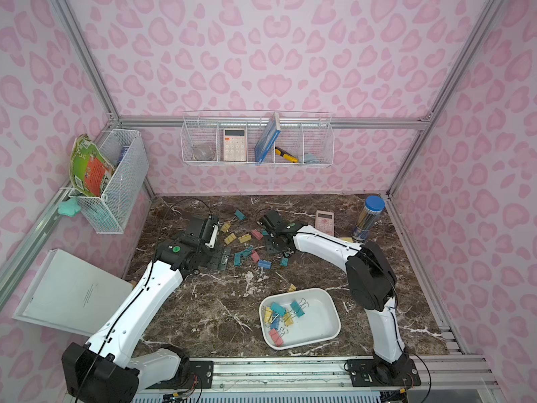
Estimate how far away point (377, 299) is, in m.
0.53
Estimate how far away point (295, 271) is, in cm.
96.8
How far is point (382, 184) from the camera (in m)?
1.24
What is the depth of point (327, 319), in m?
0.85
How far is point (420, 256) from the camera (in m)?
1.06
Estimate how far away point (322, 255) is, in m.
0.63
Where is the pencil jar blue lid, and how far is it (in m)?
(374, 205), 0.927 m
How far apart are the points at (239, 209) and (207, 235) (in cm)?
56.9
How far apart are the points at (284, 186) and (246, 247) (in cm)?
38.5
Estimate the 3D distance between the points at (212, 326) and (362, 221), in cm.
67.7
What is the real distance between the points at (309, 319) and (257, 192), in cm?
65.0
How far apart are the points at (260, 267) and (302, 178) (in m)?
0.49
